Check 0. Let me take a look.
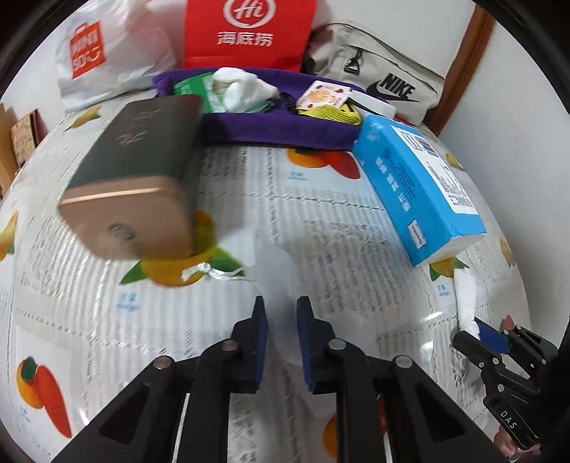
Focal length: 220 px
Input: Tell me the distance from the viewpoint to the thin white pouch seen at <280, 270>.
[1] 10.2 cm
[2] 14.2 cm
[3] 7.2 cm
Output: 2
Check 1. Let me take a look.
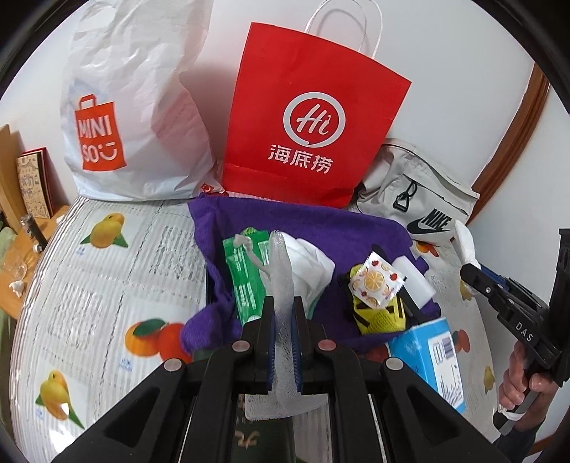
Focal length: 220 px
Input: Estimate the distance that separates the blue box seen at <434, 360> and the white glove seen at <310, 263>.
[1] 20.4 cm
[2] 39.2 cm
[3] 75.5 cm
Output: 1
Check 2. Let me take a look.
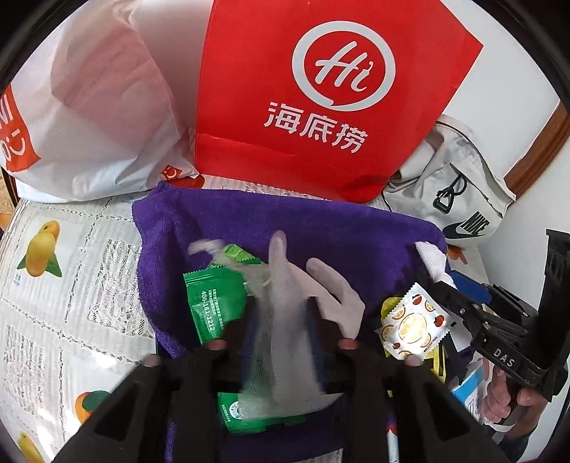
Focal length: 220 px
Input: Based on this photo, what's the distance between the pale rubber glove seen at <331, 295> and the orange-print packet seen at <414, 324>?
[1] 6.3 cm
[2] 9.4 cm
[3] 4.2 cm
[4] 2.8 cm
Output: 2
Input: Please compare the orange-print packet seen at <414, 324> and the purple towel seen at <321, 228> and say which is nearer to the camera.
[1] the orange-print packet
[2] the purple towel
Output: 1
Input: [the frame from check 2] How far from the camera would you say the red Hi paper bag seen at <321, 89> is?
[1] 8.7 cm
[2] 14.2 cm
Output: 2
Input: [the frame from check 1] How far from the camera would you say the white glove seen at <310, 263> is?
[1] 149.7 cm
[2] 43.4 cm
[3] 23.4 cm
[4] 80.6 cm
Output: 3
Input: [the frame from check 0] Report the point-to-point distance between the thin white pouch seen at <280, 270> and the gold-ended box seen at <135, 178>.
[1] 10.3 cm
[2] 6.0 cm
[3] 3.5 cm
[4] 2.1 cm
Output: 1
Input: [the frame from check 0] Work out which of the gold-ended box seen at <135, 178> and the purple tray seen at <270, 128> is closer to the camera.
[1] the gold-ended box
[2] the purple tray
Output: 1
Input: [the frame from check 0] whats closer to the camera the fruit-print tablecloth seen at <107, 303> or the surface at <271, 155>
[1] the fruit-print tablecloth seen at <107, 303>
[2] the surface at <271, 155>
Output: 1
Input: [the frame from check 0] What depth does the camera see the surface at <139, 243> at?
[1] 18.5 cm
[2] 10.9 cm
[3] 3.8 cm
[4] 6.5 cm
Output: 2
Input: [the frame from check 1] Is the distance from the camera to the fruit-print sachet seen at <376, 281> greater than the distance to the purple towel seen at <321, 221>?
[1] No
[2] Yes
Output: 1
